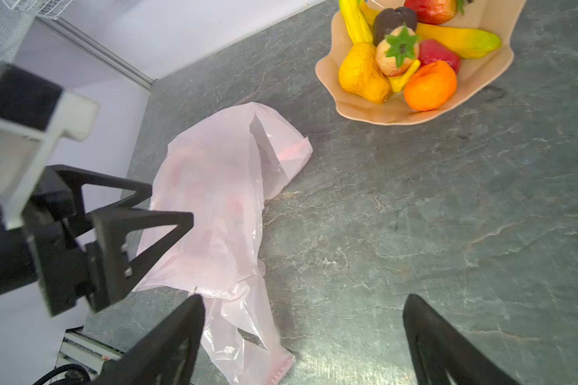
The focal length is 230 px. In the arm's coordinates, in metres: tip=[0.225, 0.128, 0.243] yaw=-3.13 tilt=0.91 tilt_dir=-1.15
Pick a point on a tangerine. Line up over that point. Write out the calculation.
Tangerine: pixel (430, 86)
Spot straight below the gripper: (384, 284)
Offset right in the image ≈ 0.084 m
Offset up in the image ≈ 0.207 m
Image right, in the arm's axes = (cos(yaw), sin(yaw)) = (cos(-3.13), sin(-3.13)) = (-1.000, -0.012)
Image up, in the arm's axes = (-sin(yaw), cos(yaw)) = (0.012, -1.000)
Move = offset right × image right + offset up × image up = 0.084 × (-1.000, -0.012) + 0.207 × (0.012, -1.000) = (-0.082, -0.208) m
Goal = tip + move = (0.225, 0.128) + (-0.082, -0.208) = (0.143, -0.080) m
Distance to move = √((-0.082)² + (-0.208)²) = 0.224 m
Lined up to begin with (within 0.02 m)? 0.224 ≥ 0.02, so no
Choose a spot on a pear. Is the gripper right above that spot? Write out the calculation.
Pear: pixel (361, 74)
Spot straight below the gripper: (384, 284)
Offset right in the image ≈ 0.008 m (as if seen from straight overhead; perspective puts the point's pixel left of the landing spot)
Offset up in the image ≈ 0.252 m
Image right, in the arm's axes = (cos(yaw), sin(yaw)) = (cos(-3.13), sin(-3.13)) = (-1.000, -0.012)
Image up, in the arm's axes = (-sin(yaw), cos(yaw)) = (0.012, -1.000)
Move = offset right × image right + offset up × image up = 0.008 × (-1.000, -0.012) + 0.252 × (0.012, -1.000) = (-0.005, -0.252) m
Goal = tip + move = (0.225, 0.128) + (-0.005, -0.252) = (0.220, -0.124) m
Distance to move = √((-0.005)² + (-0.252)²) = 0.252 m
Lined up (within 0.02 m)? 0.252 ≥ 0.02, so no
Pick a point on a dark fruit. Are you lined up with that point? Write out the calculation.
Dark fruit: pixel (394, 19)
Spot straight below the gripper: (384, 284)
Offset right in the image ≈ 0.058 m
Offset up in the image ≈ 0.306 m
Image right, in the arm's axes = (cos(yaw), sin(yaw)) = (cos(-3.13), sin(-3.13)) = (-1.000, -0.012)
Image up, in the arm's axes = (-sin(yaw), cos(yaw)) = (0.012, -1.000)
Move = offset right × image right + offset up × image up = 0.058 × (-1.000, -0.012) + 0.306 × (0.012, -1.000) = (-0.054, -0.307) m
Goal = tip + move = (0.225, 0.128) + (-0.054, -0.307) = (0.171, -0.179) m
Distance to move = √((-0.054)² + (-0.307)²) = 0.312 m
Lined up (within 0.02 m)? 0.312 ≥ 0.02, so no
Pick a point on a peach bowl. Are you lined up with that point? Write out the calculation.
Peach bowl: pixel (372, 116)
Spot straight below the gripper: (384, 284)
Offset right in the image ≈ 0.012 m (as if seen from straight overhead; perspective puts the point's pixel left of the landing spot)
Offset up in the image ≈ 0.207 m
Image right, in the arm's axes = (cos(yaw), sin(yaw)) = (cos(-3.13), sin(-3.13)) = (-1.000, -0.012)
Image up, in the arm's axes = (-sin(yaw), cos(yaw)) = (0.012, -1.000)
Move = offset right × image right + offset up × image up = 0.012 × (-1.000, -0.012) + 0.207 × (0.012, -1.000) = (-0.010, -0.207) m
Goal = tip + move = (0.225, 0.128) + (-0.010, -0.207) = (0.215, -0.079) m
Distance to move = √((-0.010)² + (-0.207)²) = 0.207 m
Lined up (within 0.02 m)? 0.207 ≥ 0.02, so no
